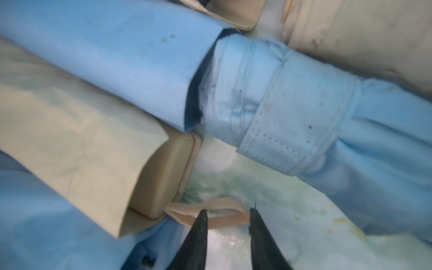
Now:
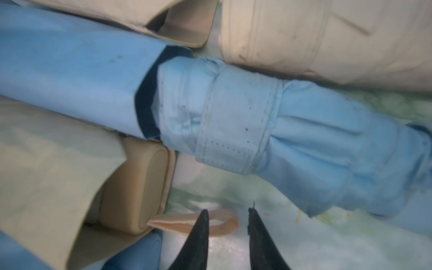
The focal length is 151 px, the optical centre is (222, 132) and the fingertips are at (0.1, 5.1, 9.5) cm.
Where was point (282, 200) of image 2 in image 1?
[317, 207]
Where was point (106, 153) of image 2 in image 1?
[147, 129]
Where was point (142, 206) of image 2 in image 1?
[164, 191]
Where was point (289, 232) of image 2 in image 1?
[318, 241]
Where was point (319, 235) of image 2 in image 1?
[352, 251]
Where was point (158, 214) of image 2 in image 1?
[174, 202]
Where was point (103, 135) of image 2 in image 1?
[141, 112]
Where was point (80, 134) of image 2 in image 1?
[118, 106]
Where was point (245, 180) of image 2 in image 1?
[279, 179]
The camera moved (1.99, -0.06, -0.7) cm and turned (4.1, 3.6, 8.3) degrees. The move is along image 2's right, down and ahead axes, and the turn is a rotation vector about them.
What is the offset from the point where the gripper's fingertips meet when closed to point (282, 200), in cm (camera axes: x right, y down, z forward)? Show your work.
Match in image 1: (317, 207)
Lens distortion: small
Without the rotation = (317, 207) rotated by (-4.1, -3.6, -8.3) degrees = (318, 204)
Parallax in x = 318 - 282 = 36 px
Pixels from centre = 318 - 222 = 96 px
Depth = (focal length * move right - pixels from centre * move ahead) / parallax = (151 * 1.99 - 96 * (-0.7)) / 36 = (300.49 - (-67.2)) / 36 = 367.69 / 36 = 10.2 cm
Right of the camera ≈ 4.0 cm
Down from the camera ≈ 4.3 cm
Offset = (right, down, depth) - fingertips = (4.0, 4.3, 10.2) - (0.1, 5.1, 9.5) = (3.9, -0.8, 0.7) cm
Would the fingertips close on that exact spot? maybe
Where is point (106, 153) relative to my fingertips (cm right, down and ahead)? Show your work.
Match in image 1: (147, 129)
Lens distortion: small
Without the rotation = (147, 129) rotated by (-4.1, -3.6, -8.3) degrees = (136, 152)
Parallax in x = 136 - 106 = 30 px
Pixels from centre = 136 - 222 = -86 px
Depth = (focal length * move right - pixels from centre * move ahead) / parallax = (151 * 1.99 - (-86) * (-0.7)) / 30 = (300.49 - 60.2) / 30 = 240.29 / 30 = 8.0 cm
Right of the camera = (x - centre x) * depth / focal length = (106 - 222) * 8.0 / 151 = -6.1 cm
Down from the camera = (y - centre y) * depth / focal length = (153 - 132) * 8.0 / 151 = 1.1 cm
Offset = (right, down, depth) - fingertips = (-6.1, 1.1, 8.0) - (0.1, 5.1, 9.5) = (-6.2, -4.0, -1.5) cm
Would the fingertips close on that exact spot? no
